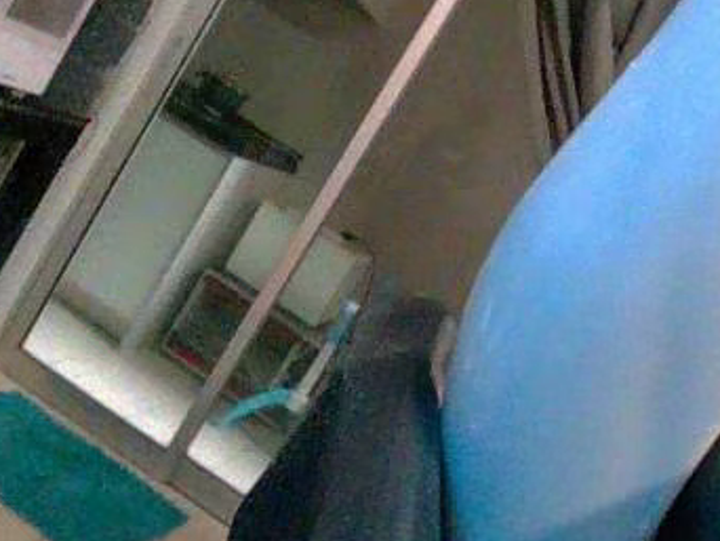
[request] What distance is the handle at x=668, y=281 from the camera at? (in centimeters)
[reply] 5.6 cm
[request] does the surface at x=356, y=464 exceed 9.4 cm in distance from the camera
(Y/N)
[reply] N
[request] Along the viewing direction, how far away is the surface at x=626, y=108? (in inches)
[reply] 2.3 in
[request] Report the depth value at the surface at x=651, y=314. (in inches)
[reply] 2.2 in
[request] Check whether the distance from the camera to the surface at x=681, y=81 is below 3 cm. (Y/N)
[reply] N
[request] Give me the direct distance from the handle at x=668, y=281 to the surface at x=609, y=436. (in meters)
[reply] 0.012 m
